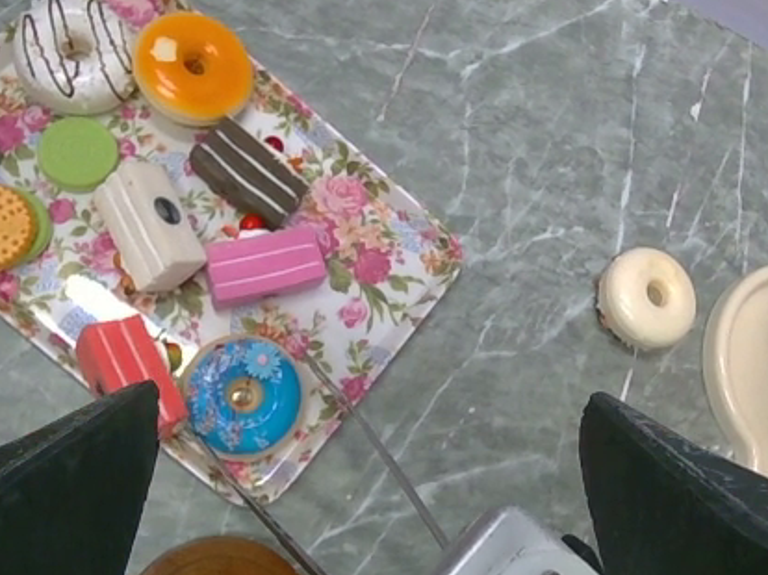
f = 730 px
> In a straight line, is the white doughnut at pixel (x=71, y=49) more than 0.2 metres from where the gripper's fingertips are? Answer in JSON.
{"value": true}
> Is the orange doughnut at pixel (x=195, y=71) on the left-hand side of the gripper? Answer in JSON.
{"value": true}
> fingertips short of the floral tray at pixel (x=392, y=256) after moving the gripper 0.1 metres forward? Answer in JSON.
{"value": true}
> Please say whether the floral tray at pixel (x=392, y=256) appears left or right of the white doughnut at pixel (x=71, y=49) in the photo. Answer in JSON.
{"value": "right"}
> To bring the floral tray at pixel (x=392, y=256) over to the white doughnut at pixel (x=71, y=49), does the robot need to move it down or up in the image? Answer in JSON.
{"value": "up"}
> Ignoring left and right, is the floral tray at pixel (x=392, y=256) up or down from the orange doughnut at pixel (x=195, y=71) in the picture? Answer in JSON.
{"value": "down"}
